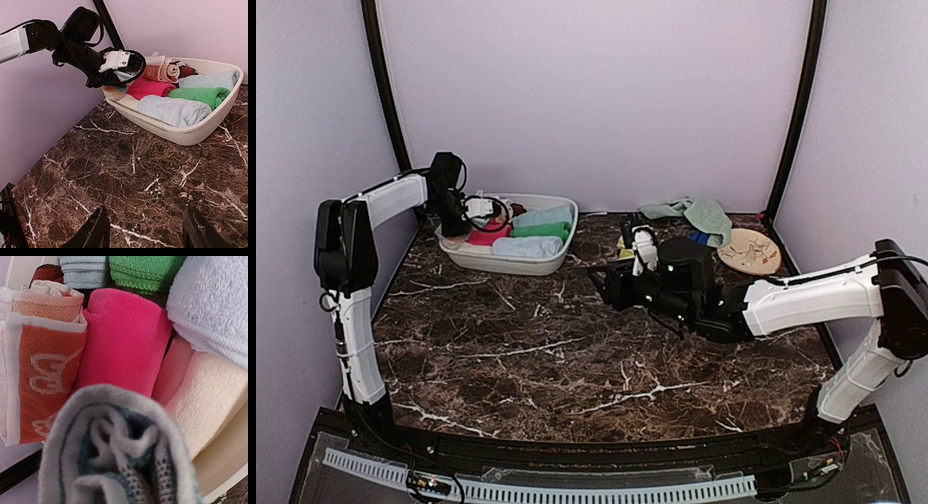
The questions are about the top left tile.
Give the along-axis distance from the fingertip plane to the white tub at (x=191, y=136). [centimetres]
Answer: approx. 23.0 cm
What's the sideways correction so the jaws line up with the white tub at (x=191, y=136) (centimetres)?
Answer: right by 8.8 cm
